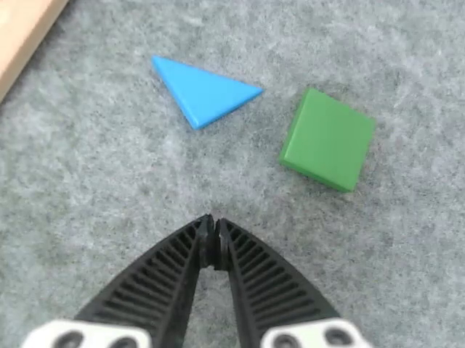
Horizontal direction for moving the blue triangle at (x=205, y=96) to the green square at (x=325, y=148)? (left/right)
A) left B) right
B)
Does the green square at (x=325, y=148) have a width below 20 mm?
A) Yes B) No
B)
